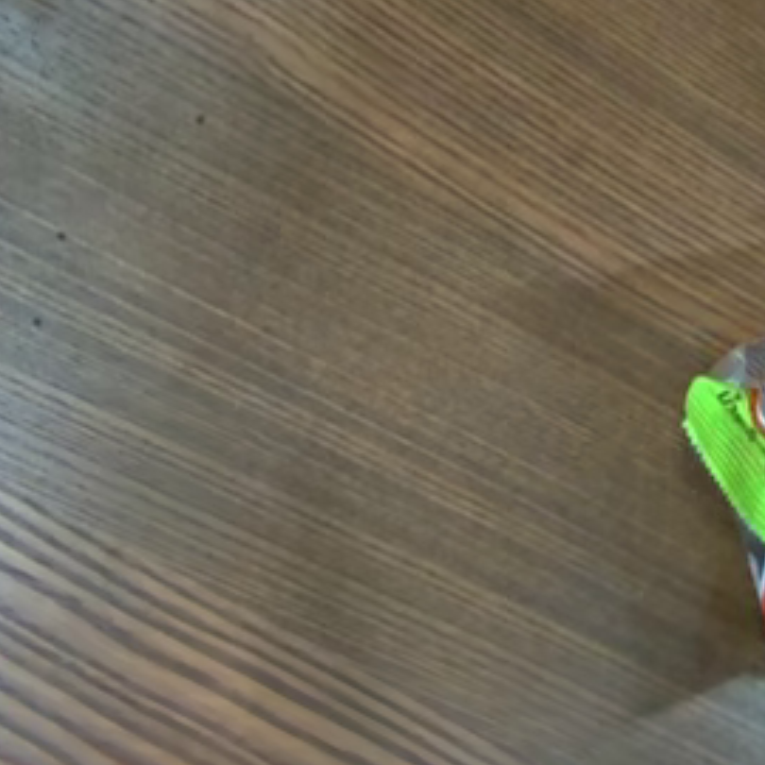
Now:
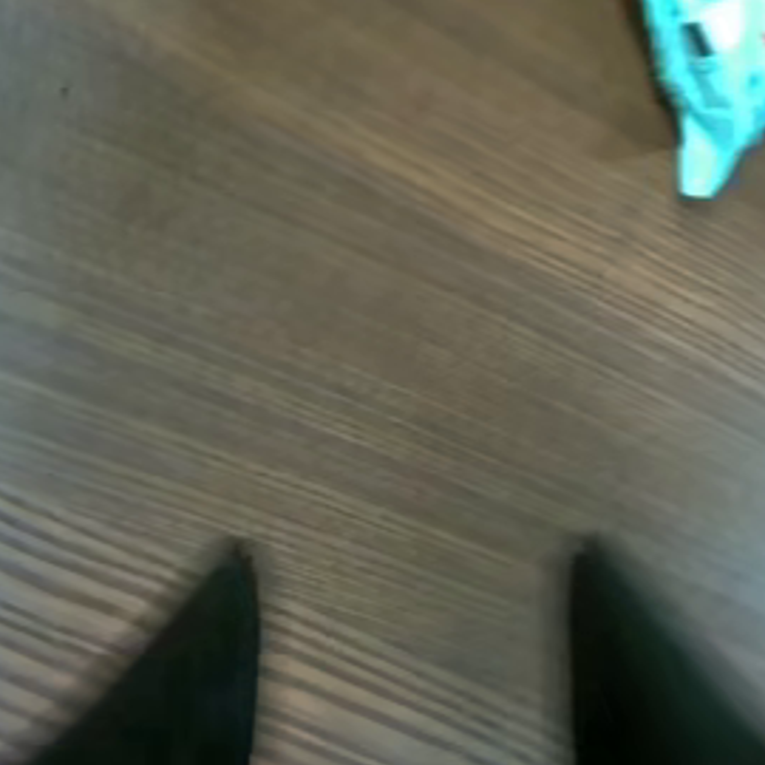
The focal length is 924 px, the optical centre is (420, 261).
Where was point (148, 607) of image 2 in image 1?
[241, 681]
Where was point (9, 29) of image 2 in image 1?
[148, 53]
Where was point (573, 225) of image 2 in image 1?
[734, 298]
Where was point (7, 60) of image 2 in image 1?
[143, 85]
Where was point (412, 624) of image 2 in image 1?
[523, 728]
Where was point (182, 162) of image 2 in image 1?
[315, 203]
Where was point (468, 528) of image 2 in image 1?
[594, 626]
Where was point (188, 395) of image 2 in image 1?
[302, 453]
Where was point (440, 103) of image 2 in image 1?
[596, 155]
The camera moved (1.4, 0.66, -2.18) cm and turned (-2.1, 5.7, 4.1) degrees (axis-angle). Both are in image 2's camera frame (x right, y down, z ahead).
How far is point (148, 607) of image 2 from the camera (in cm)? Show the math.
In image 1: (241, 681)
Lens distortion: small
With the camera's turn undone = (241, 681) rotated by (2.1, -5.7, -4.1) degrees = (177, 665)
Parallax in y = 665 - 607 = 58 px
Pixels from centre = 665 - 261 = 404 px
Depth = (focal length * move down - pixels from centre * move ahead) / parallax = (924 * 0.66 - 404 * (-2.18)) / 58 = (609.84 - (-880.72)) / 58 = 1490.56 / 58 = 25.7 cm
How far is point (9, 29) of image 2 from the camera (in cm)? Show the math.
In image 1: (148, 53)
Lens distortion: small
With the camera's turn undone = (148, 53) rotated by (2.1, -5.7, -4.1) degrees = (26, 33)
Parallax in x = 26 - 9 = 17 px
Pixels from centre = 26 - 420 = -394 px
Depth = (focal length * move right - pixels from centre * move ahead) / parallax = (924 * 1.4 - (-394) * (-2.18)) / 17 = (1293.6 - 858.92) / 17 = 434.68 / 17 = 25.6 cm
